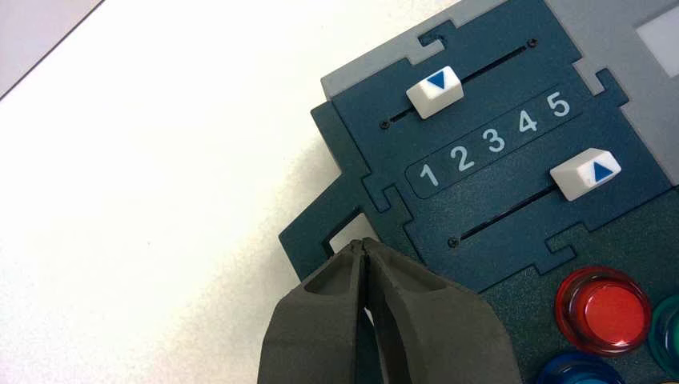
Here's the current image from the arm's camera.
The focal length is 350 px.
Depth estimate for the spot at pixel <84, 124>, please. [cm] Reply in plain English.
Depth: 24.5 centimeters.
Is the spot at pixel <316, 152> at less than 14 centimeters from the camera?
No
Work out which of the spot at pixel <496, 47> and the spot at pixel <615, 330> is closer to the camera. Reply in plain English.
Pretty sure it's the spot at pixel <615, 330>.
